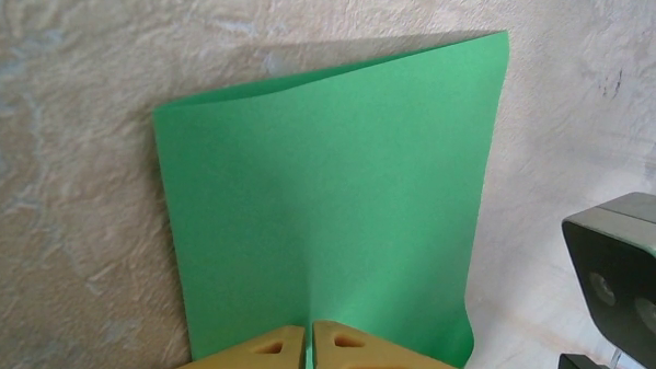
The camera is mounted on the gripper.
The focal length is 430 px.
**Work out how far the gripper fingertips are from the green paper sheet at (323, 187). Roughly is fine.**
Roughly 0.04 m.

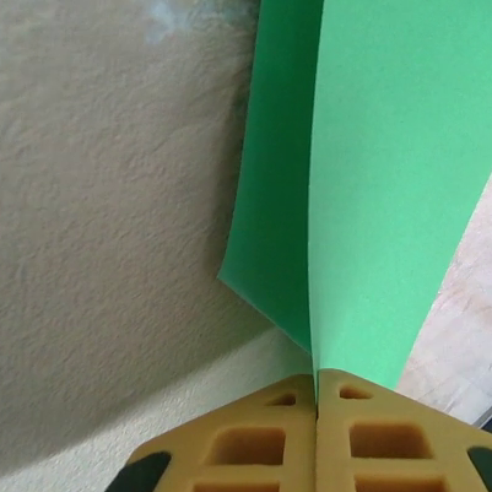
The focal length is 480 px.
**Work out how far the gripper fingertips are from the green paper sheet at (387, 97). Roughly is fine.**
Roughly 0.06 m.

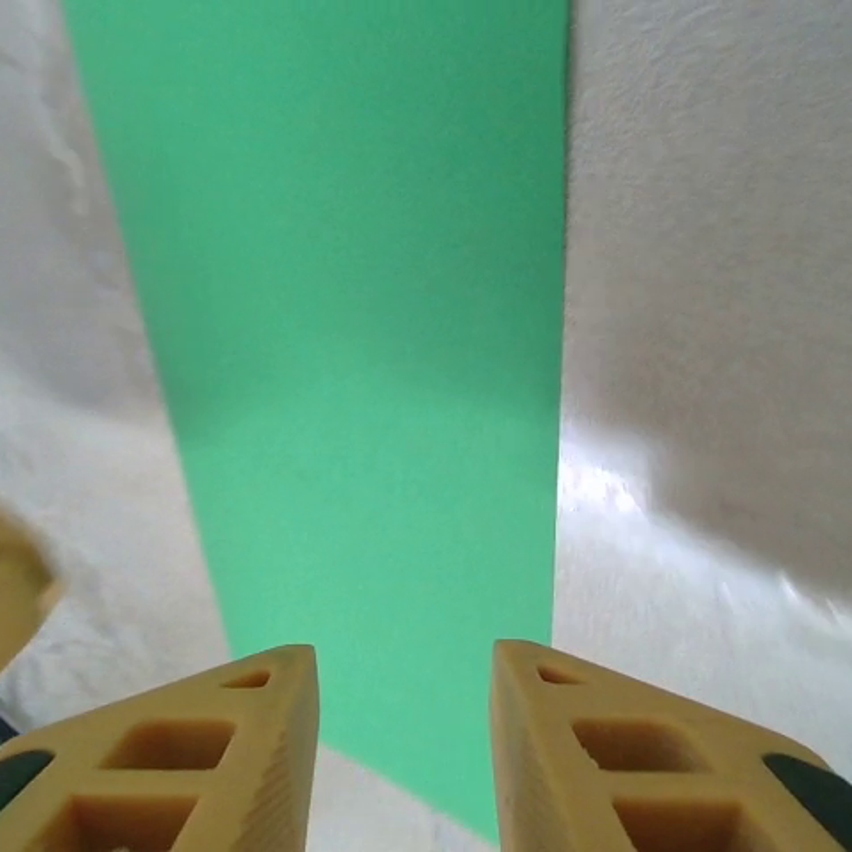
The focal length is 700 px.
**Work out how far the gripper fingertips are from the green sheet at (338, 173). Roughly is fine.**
Roughly 0.08 m.

